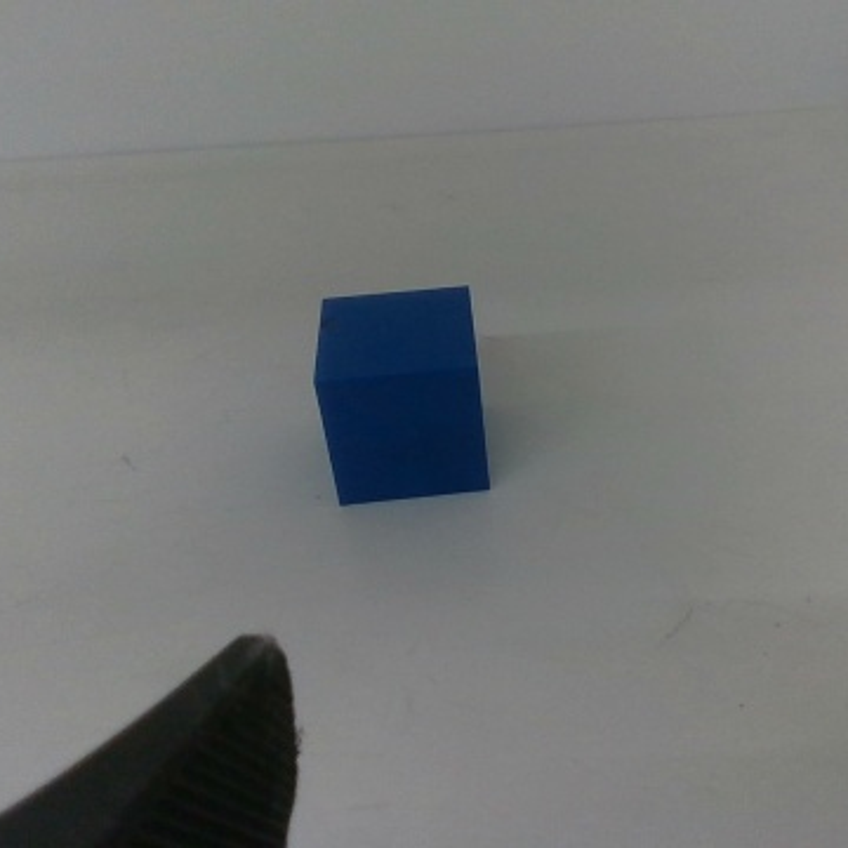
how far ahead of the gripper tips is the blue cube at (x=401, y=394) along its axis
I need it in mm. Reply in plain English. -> The remaining forward travel before the fingers are even with the blue cube at (x=401, y=394) is 211 mm.
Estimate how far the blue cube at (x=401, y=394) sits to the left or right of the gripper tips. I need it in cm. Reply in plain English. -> Measured left/right from the fingertips, the blue cube at (x=401, y=394) sits 4.5 cm left.
